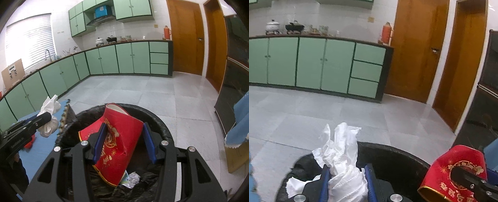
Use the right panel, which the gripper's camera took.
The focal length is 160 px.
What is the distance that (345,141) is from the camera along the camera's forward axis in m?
0.13

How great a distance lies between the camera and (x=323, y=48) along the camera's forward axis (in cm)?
179.5

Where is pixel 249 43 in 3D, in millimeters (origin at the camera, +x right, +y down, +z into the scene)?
(-1674, -921, 1627)

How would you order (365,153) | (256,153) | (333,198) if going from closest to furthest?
(333,198) < (365,153) < (256,153)

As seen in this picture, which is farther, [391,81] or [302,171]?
[391,81]

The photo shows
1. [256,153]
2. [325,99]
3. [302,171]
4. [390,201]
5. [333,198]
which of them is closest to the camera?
[390,201]

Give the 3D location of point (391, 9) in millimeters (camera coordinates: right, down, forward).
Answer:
(327, -1409, 2143)

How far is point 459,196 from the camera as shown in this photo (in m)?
0.14

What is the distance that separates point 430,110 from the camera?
2375 mm

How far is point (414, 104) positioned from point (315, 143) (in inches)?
70.23

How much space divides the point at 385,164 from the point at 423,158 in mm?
993

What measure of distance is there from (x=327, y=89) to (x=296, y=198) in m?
2.01

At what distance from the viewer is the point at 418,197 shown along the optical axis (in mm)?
307

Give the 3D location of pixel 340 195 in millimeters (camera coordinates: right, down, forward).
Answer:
(-21, 64, 92)

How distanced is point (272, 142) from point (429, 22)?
262.7 centimetres

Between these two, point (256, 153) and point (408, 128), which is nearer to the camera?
point (256, 153)

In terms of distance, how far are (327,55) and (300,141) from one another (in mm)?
1170

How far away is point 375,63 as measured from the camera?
1907 mm

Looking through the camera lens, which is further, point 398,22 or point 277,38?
point 398,22

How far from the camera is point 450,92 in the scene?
2293 mm

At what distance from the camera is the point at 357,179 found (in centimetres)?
10.0

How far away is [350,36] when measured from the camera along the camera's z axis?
223.9 cm

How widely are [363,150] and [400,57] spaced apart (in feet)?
7.48
